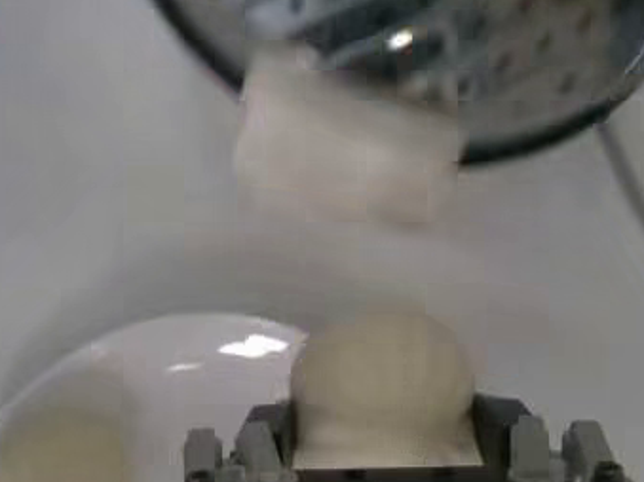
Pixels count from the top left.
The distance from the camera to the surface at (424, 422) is 21.5 cm.
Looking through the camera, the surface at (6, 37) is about 43.8 cm away.
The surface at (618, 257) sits 44.5 cm from the camera.
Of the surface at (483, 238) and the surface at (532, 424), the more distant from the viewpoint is the surface at (483, 238).
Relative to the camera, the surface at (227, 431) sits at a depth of 40.4 cm.
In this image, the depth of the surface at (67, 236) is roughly 42.4 cm.
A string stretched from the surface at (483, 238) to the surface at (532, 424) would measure 26.7 cm.
